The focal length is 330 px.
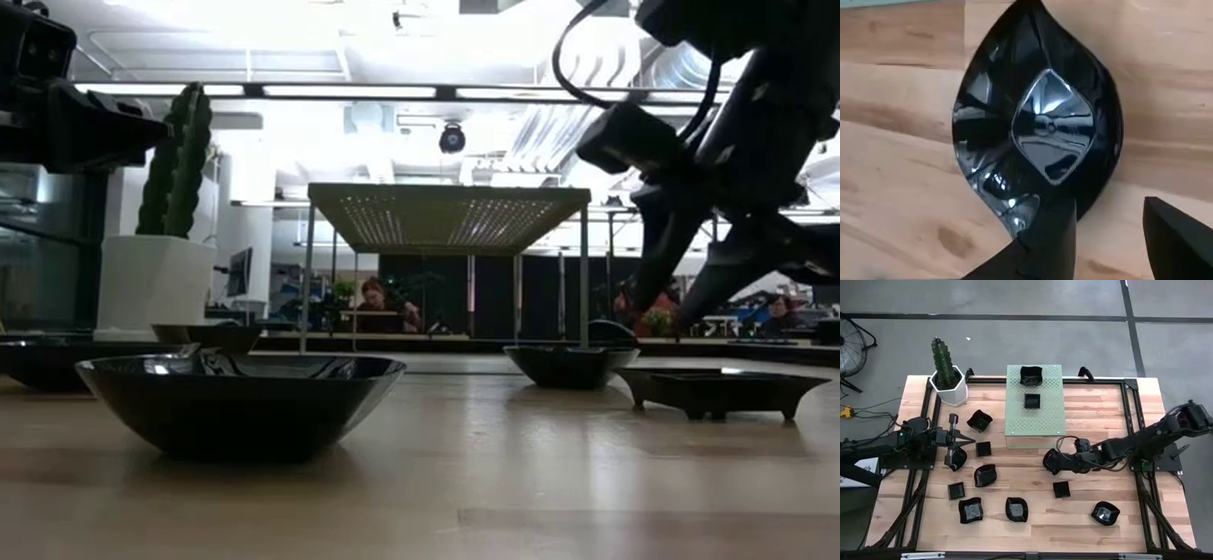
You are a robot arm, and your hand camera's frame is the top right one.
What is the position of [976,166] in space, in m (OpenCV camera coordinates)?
(-0.022, 0.012, 0.152)

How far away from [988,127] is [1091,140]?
0.157ft

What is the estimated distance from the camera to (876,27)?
0.238 metres

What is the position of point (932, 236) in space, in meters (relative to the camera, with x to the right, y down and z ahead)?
(-0.062, 0.066, 0.230)

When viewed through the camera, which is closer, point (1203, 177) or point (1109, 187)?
point (1203, 177)

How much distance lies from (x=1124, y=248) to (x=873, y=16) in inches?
8.60

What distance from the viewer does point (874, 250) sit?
0.910 ft

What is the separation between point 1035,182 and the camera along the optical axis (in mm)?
139

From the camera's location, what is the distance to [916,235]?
0.241m

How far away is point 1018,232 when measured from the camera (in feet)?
0.475

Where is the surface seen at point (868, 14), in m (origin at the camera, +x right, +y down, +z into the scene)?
(-0.104, -0.084, 0.242)

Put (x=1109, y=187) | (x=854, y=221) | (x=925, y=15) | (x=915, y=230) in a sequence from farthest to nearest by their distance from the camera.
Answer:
(x=854, y=221), (x=915, y=230), (x=925, y=15), (x=1109, y=187)

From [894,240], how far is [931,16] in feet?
0.534

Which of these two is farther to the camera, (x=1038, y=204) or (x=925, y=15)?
(x=925, y=15)

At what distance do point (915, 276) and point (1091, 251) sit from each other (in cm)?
15.2

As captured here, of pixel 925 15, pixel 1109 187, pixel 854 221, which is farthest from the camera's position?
pixel 854 221

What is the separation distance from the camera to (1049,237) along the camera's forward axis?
0.074 m

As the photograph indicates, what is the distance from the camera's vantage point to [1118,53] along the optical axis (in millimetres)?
138

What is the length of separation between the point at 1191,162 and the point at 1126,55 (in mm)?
53

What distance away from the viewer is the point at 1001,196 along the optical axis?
14.7 cm

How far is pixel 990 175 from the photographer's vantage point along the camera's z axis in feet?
0.489

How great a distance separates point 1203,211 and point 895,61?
0.207 meters

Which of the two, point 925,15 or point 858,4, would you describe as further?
point 858,4
